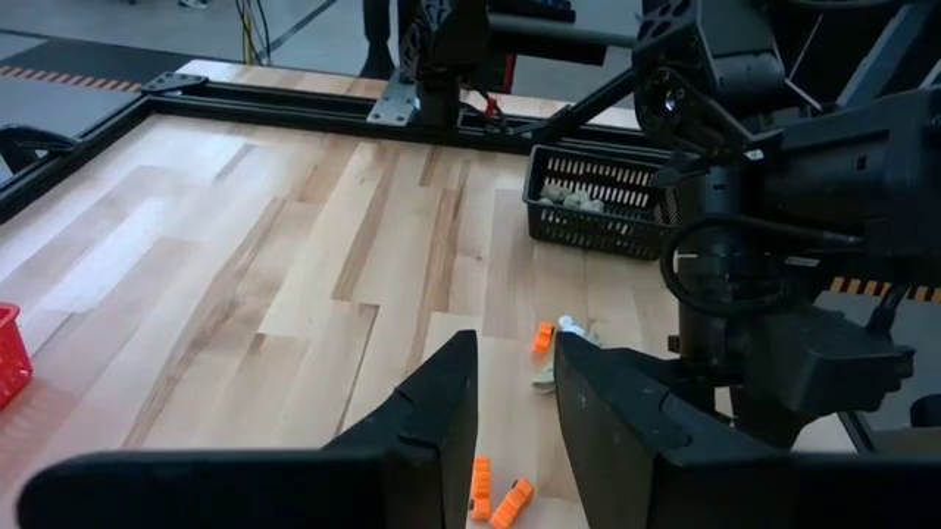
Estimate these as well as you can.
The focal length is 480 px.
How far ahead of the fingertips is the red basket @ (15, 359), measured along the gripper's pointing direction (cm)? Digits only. 16.8
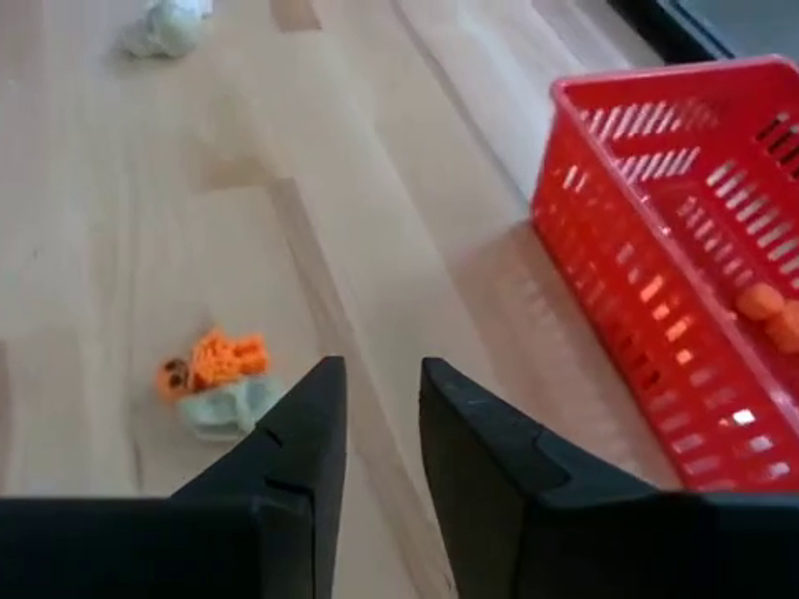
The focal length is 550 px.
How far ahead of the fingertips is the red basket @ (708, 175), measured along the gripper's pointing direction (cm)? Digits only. 14.7
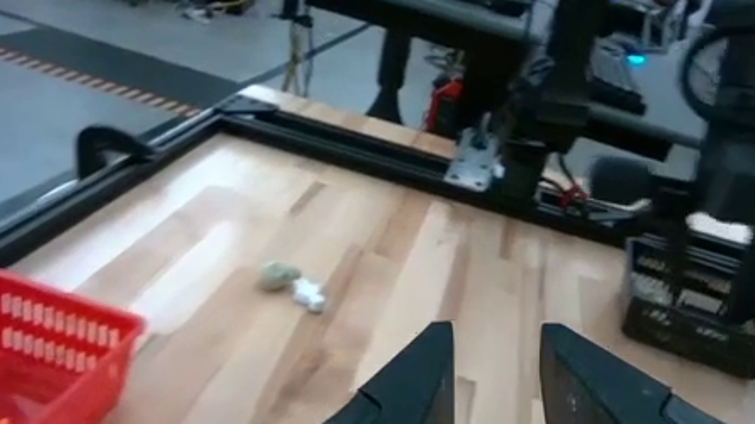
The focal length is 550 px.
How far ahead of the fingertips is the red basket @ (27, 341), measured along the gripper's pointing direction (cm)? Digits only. 19.7
